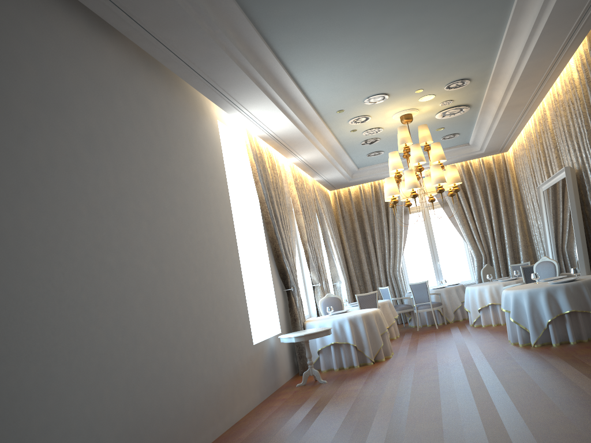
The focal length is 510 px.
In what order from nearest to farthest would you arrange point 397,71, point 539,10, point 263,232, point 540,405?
point 540,405 → point 539,10 → point 397,71 → point 263,232

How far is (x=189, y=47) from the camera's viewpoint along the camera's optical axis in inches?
209

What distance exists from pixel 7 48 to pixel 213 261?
339 centimetres

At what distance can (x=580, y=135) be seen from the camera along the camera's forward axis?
27.1 feet

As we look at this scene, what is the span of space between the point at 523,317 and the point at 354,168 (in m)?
6.66

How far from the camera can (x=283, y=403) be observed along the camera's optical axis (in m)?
6.64

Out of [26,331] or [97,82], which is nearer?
[26,331]

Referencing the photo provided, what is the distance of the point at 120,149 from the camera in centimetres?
481

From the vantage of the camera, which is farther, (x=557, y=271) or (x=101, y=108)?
(x=557, y=271)

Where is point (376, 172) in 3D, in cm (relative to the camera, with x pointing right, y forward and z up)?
(220, 1386, 132)

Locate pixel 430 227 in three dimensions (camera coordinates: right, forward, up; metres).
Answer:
(3.85, 14.55, -0.17)

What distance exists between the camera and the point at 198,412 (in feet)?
17.1

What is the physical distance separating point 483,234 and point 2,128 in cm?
1250

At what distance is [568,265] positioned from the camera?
923 cm

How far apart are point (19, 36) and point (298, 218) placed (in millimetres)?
7574

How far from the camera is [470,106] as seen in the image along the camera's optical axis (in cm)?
998

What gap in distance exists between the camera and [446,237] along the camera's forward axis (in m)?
20.6

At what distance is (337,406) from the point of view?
235 inches

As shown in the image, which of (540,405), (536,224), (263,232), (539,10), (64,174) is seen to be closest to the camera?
(64,174)

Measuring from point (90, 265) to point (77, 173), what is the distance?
75cm

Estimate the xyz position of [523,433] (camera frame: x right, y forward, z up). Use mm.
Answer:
(1786, 4004, -1659)

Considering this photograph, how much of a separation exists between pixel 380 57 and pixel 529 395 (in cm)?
458

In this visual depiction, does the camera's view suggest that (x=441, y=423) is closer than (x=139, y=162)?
Yes
